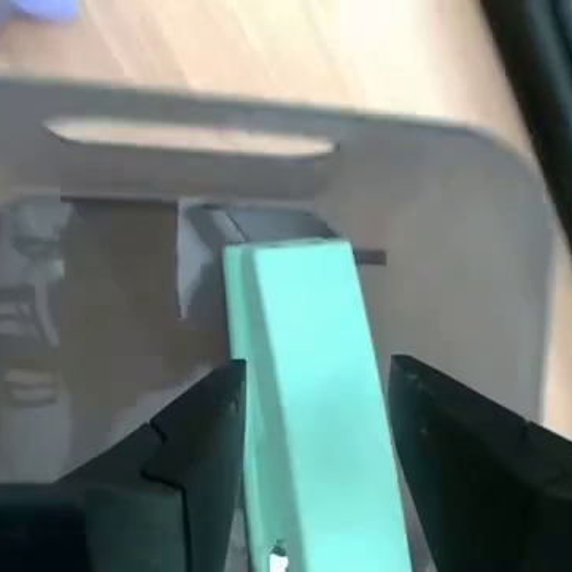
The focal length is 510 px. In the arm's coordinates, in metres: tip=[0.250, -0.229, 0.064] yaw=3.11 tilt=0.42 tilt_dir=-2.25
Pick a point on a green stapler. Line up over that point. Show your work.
Green stapler: pixel (302, 382)
Spot straight below the gripper: (316, 375)
Offset right in the picture ~ -0.004 m
Offset up in the picture ~ 0.000 m
Picture right, in the arm's axes = (cos(yaw), sin(yaw)) = (cos(3.11), sin(3.11)) = (-1.000, 0.032)
Picture up, in the arm's axes = (-sin(yaw), cos(yaw)) = (-0.032, -1.000)
Move = offset right * picture right + offset up * picture up = -0.004 * (-1.000, 0.032) + 0.000 * (-0.032, -1.000) = (0.004, 0.000) m
Goal = tip + move = (0.250, -0.229) + (0.004, 0.000) = (0.254, -0.229) m
Length of the move = sqrt(0.004**2 + 0.000**2) = 0.004 m
Lined up before moving (within 0.02 m)? 0.004 < 0.02, so yes
